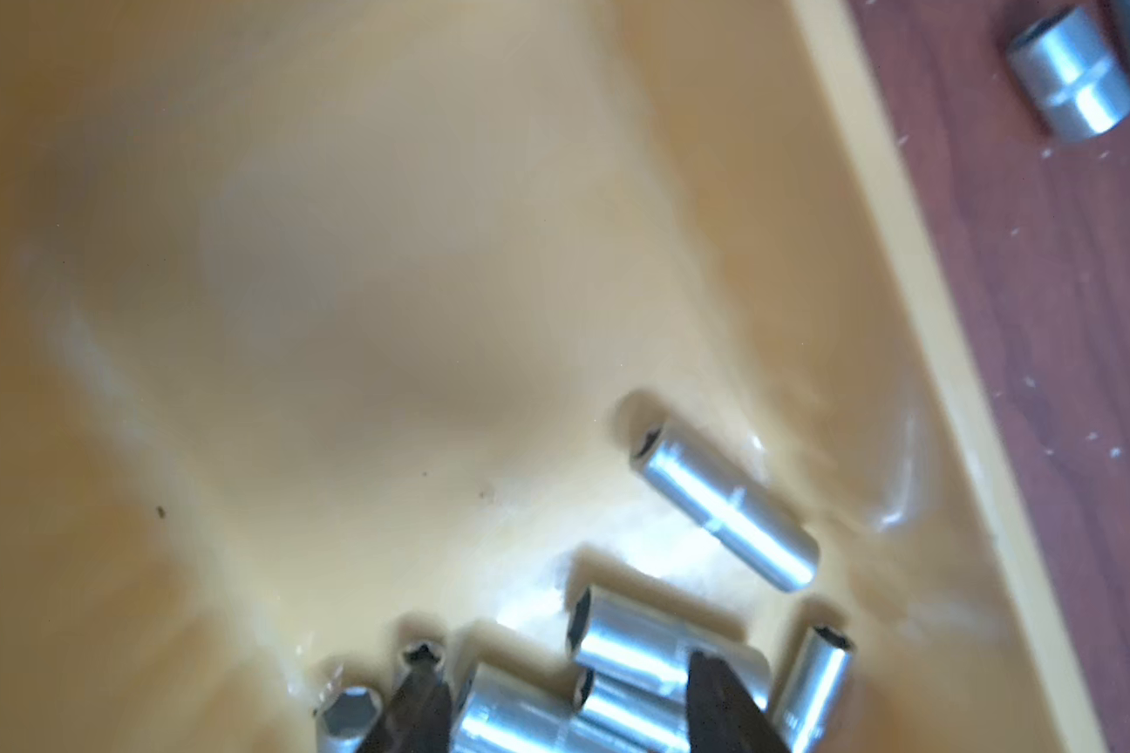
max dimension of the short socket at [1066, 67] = 1.0 inches
